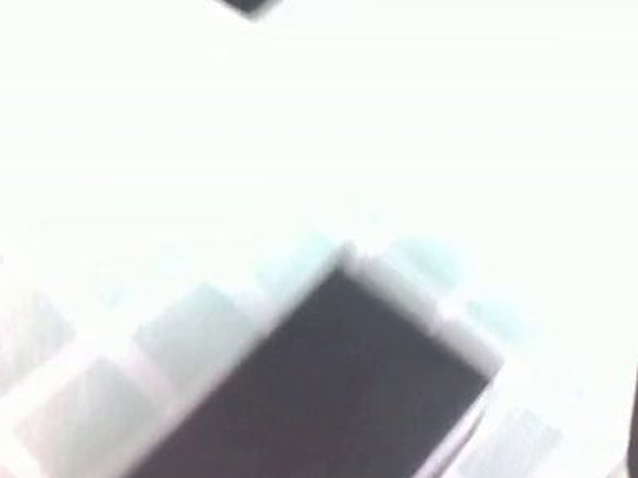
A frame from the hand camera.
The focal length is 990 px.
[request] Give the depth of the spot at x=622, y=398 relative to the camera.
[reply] 35.9 cm
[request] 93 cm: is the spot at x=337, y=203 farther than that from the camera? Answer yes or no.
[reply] no
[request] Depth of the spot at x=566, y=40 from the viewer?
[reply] 45.9 cm
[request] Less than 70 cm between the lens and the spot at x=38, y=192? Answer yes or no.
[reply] yes
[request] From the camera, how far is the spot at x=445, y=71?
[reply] 44.3 cm
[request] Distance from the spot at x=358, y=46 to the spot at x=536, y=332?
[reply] 15.7 cm
